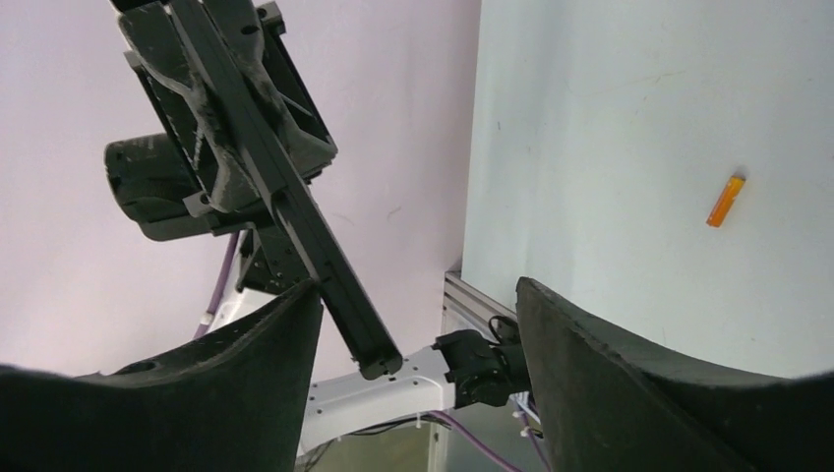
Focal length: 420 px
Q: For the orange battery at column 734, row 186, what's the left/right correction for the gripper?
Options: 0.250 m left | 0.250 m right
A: 0.250 m right
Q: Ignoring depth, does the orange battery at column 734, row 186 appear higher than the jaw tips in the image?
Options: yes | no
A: yes
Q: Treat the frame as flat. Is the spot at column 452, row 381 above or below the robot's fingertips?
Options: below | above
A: below
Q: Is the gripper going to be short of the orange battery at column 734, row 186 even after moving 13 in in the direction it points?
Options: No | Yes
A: No
